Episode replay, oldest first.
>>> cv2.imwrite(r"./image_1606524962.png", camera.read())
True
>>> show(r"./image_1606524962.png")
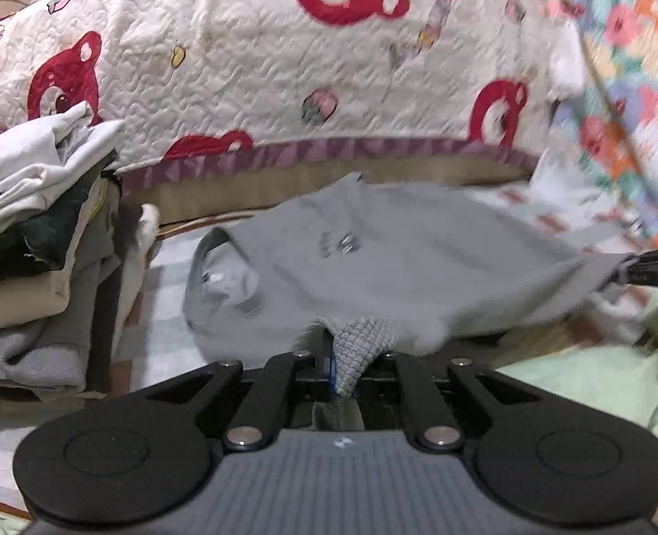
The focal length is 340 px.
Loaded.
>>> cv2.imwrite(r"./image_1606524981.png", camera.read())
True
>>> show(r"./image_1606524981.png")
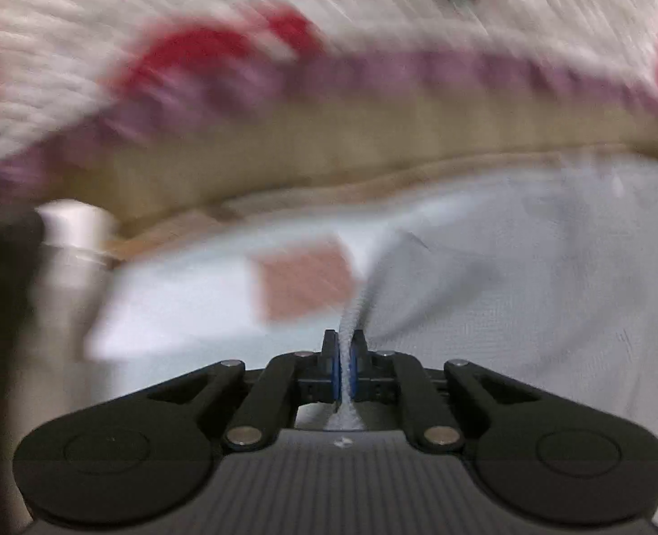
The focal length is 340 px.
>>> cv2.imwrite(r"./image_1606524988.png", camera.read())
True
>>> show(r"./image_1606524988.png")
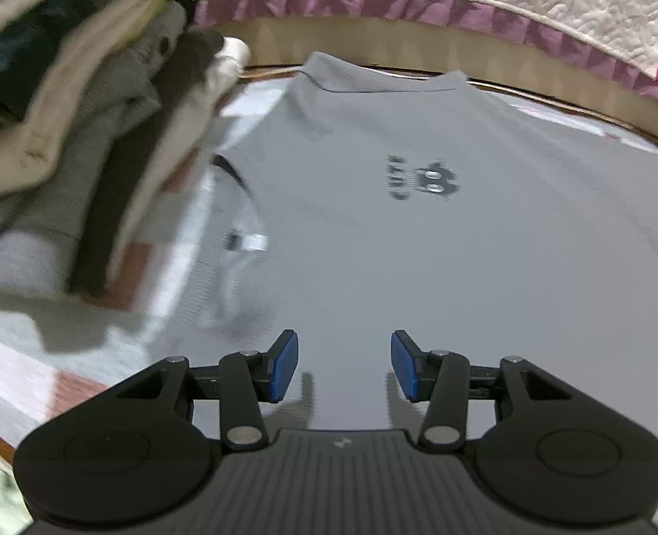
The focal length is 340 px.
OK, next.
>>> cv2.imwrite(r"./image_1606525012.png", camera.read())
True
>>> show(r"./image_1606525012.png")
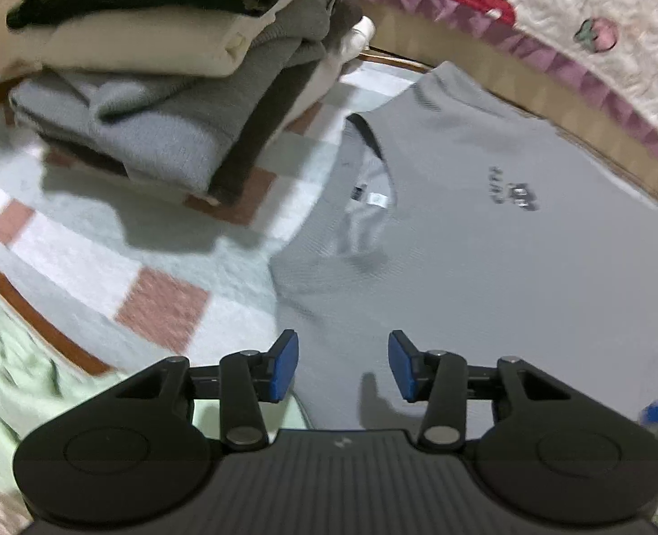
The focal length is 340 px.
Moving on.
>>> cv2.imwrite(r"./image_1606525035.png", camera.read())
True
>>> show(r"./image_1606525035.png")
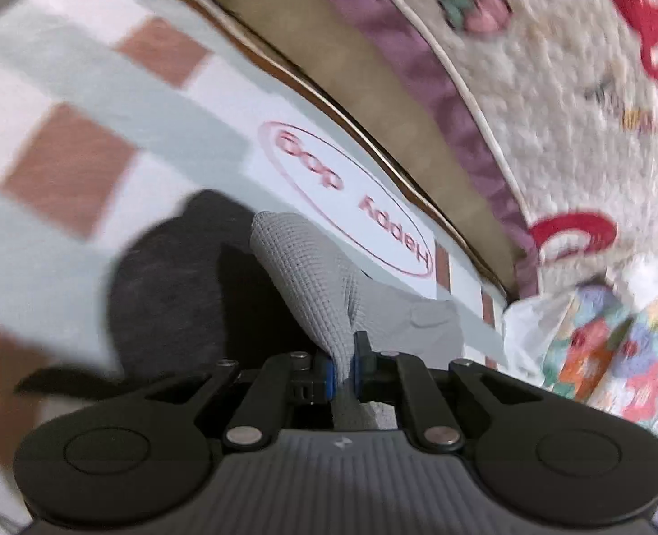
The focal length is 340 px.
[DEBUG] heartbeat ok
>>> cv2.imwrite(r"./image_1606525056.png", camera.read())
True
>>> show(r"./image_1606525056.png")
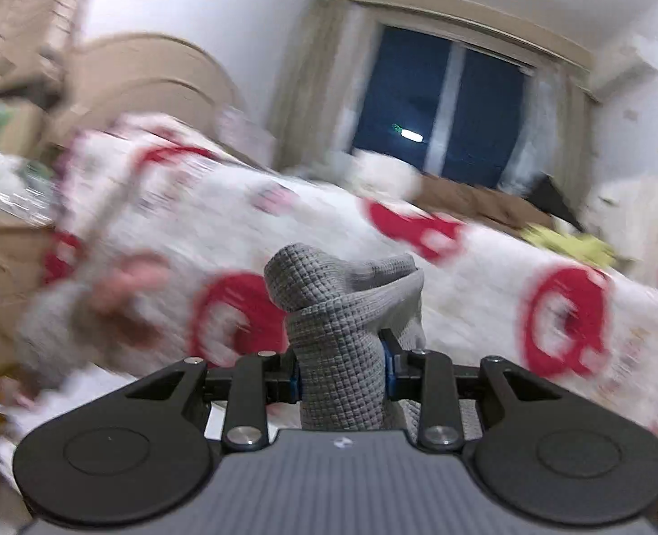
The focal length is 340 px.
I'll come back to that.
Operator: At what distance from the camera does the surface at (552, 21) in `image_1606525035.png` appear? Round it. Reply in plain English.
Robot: Estimated at 22 centimeters.
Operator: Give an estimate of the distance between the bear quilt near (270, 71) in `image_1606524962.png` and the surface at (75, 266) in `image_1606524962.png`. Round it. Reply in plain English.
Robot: Around 46 centimeters.
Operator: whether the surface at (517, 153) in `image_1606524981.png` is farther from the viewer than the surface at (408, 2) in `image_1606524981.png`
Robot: Yes.
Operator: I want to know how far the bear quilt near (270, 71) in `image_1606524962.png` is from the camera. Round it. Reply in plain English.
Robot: The bear quilt near (270, 71) in `image_1606524962.png` sits about 53 centimeters away.
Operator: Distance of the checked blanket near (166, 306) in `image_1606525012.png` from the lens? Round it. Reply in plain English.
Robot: Its depth is about 23 centimeters.
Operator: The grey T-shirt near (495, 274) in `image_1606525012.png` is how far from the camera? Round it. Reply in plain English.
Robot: Roughly 27 centimeters from the viewpoint.
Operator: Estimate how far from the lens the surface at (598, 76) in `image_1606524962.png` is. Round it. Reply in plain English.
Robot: Close to 58 centimeters.
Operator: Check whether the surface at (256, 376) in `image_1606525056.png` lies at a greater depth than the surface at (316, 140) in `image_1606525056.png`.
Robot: No.
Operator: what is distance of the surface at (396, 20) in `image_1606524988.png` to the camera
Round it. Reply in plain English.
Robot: 38 centimeters, roughly.
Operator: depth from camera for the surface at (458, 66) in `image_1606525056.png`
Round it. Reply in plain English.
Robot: Roughly 229 centimeters from the viewpoint.
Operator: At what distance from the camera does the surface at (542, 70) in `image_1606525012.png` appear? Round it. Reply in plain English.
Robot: Around 39 centimeters.
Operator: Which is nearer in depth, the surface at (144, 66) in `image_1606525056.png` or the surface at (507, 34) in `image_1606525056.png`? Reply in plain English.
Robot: It's the surface at (144, 66) in `image_1606525056.png`.
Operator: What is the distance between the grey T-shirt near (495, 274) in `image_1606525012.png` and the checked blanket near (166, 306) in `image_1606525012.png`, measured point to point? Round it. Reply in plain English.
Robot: Somewhere around 27 centimeters.
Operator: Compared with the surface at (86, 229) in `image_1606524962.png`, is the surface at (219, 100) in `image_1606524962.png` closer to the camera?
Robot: No.
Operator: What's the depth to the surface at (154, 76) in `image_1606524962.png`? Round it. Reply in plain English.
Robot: The surface at (154, 76) in `image_1606524962.png` sits about 47 centimeters away.
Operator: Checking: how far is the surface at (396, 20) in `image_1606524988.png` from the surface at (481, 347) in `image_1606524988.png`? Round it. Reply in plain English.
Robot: It's about 44 centimeters.
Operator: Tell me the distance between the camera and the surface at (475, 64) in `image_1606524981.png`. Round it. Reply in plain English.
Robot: It's 24 centimeters away.
